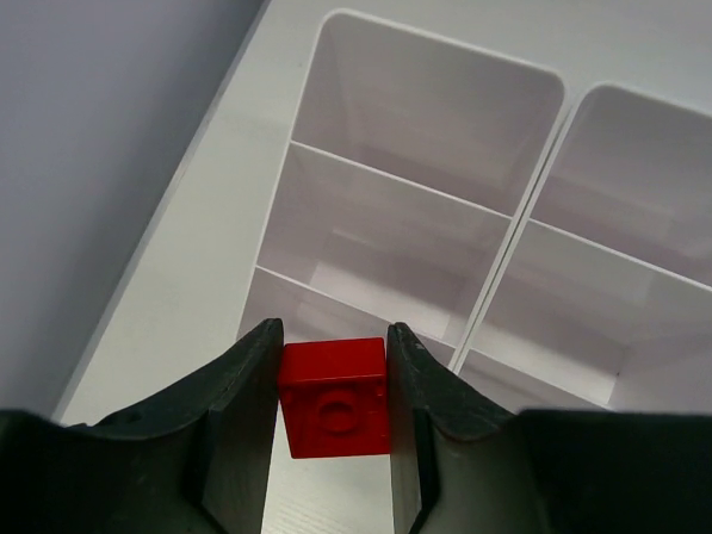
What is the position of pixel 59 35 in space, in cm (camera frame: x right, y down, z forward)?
(-15.7, -12.3, 24.4)

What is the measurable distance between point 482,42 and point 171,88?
0.728 ft

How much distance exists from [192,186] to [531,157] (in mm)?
224

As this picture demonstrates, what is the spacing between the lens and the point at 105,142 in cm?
29.8

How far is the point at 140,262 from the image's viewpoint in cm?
30.7

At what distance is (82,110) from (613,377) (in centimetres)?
34.3

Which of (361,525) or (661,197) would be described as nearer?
(661,197)

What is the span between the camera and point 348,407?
0.409ft

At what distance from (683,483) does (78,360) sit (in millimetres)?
352

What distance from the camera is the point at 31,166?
0.255m

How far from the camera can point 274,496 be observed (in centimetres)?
26.3

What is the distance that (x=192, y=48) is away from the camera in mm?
341

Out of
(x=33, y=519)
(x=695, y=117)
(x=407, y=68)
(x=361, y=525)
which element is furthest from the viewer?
(x=361, y=525)

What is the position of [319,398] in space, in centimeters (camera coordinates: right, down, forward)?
(-1.0, 3.5, 12.4)

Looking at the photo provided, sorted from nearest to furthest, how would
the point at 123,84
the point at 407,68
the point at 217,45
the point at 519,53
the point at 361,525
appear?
1. the point at 407,68
2. the point at 361,525
3. the point at 123,84
4. the point at 519,53
5. the point at 217,45

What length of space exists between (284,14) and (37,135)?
0.621 feet

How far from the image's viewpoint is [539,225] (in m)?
0.171

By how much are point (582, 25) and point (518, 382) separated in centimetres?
24.3

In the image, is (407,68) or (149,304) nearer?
(407,68)

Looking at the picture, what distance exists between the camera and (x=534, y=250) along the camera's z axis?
194mm

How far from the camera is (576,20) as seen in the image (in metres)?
0.320

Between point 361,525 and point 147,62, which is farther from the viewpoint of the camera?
point 147,62

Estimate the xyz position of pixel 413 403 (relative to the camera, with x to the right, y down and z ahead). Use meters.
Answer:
(0.010, 0.025, 0.083)
